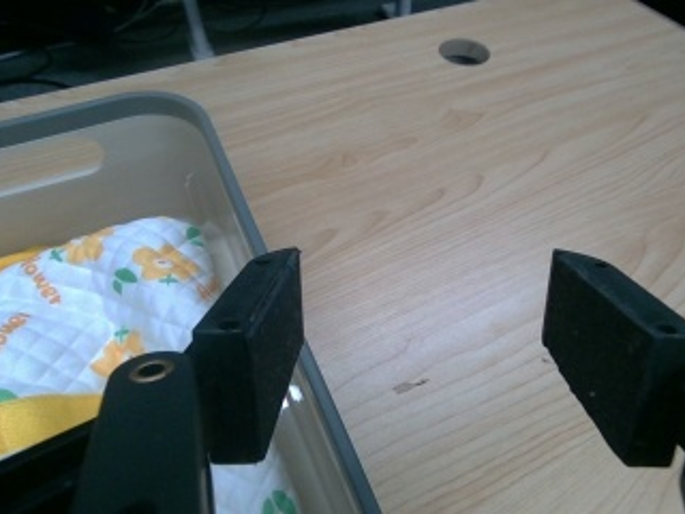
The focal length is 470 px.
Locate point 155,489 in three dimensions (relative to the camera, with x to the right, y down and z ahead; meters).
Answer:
(-0.019, 0.024, 0.050)

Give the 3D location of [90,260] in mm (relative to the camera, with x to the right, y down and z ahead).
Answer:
(-123, 2, 239)

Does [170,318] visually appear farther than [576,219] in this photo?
No

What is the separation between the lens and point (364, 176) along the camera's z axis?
1.096ft

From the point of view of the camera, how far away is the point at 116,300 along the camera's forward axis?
0.233m

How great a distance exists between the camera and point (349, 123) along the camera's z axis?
0.371 m

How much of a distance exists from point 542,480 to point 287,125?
296 mm

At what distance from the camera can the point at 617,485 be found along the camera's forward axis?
20.7cm

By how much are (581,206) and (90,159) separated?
0.306 m

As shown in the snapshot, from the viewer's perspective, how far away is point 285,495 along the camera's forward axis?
180mm

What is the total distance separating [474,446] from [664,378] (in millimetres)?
171

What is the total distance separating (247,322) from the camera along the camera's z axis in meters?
0.074

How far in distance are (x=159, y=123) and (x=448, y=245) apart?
18.1 centimetres

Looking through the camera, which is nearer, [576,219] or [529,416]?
[529,416]

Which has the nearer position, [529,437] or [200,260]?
[529,437]

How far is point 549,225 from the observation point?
303mm

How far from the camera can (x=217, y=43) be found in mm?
1649
